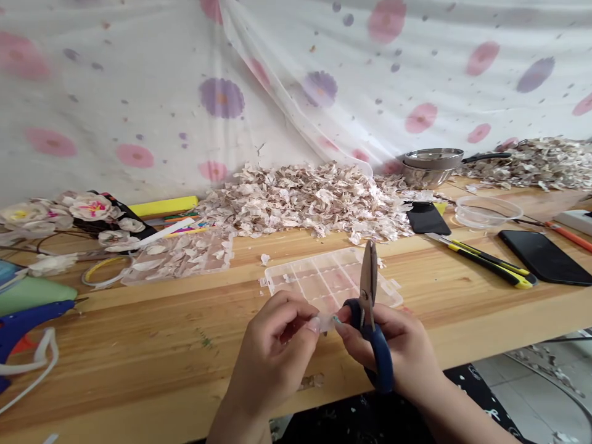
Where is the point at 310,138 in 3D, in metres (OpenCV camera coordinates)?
(0.041, -0.300, 0.522)

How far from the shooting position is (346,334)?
0.16 meters

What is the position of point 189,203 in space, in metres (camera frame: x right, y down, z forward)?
(-0.304, -0.068, 0.579)

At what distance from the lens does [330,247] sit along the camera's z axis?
407mm

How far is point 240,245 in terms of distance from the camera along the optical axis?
44.2cm

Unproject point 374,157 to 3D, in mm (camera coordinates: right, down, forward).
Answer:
(250, -270, 600)

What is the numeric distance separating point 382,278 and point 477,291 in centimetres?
14.7

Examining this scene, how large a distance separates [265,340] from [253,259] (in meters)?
0.25

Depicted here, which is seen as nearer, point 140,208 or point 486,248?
point 486,248

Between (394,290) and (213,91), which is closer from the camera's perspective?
(394,290)

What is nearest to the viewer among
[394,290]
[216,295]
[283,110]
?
[394,290]

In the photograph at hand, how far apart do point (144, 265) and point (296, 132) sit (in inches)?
21.35

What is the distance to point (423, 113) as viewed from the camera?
530 millimetres

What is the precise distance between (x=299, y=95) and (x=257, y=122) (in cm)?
12.5

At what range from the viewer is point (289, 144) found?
54.9 cm

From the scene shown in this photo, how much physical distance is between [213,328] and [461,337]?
33.6cm

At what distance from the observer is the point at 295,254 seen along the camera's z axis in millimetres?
399

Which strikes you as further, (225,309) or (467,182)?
(467,182)

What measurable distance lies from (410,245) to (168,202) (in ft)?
2.15

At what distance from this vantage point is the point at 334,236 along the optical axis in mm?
436

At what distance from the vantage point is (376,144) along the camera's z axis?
57.4 centimetres

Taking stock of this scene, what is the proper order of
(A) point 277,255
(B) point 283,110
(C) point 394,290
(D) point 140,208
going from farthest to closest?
(D) point 140,208
(B) point 283,110
(A) point 277,255
(C) point 394,290

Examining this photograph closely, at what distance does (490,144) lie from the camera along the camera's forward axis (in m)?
0.64
